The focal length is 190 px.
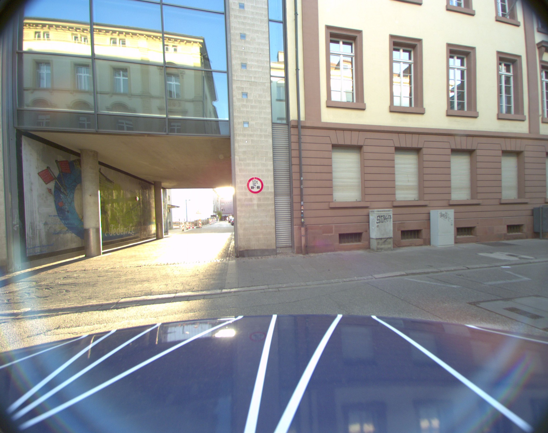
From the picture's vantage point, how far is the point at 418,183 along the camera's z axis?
8016 mm

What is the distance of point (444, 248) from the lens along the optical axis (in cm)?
754

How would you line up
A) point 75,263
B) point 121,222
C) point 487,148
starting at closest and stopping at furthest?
point 75,263
point 487,148
point 121,222

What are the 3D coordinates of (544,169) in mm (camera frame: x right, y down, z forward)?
(12509, -2263, 8936)

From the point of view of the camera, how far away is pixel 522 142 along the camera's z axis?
8715 mm

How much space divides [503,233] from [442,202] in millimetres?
3499

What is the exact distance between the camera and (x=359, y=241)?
24.6 feet

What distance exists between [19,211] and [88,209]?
184 cm

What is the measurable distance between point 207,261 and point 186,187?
11.9 m

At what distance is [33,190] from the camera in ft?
20.0

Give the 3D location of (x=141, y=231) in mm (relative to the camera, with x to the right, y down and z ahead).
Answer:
(-8877, 877, 12818)

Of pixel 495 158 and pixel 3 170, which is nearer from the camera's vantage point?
pixel 3 170

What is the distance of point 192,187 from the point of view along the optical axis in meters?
16.8

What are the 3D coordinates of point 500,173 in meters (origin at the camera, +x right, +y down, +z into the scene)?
(9.97, -1.99, 8.50)

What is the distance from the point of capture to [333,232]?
7060 millimetres

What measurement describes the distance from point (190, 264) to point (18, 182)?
5427mm

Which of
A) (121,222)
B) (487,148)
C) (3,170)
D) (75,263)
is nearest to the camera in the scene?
(3,170)

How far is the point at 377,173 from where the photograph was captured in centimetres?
735

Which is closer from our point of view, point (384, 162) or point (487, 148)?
point (384, 162)

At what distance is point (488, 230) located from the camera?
836 cm

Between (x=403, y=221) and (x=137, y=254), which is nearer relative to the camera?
(x=403, y=221)

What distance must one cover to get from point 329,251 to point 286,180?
3034mm

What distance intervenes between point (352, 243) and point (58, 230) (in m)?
10.8
